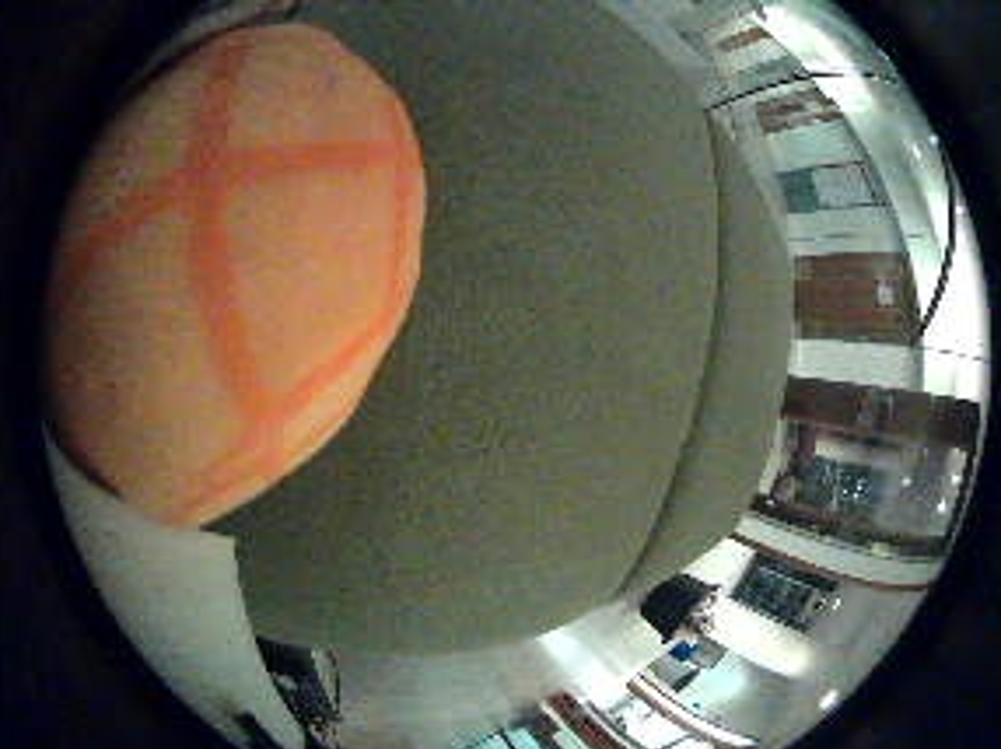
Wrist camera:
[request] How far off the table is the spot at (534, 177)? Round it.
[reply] 0 cm
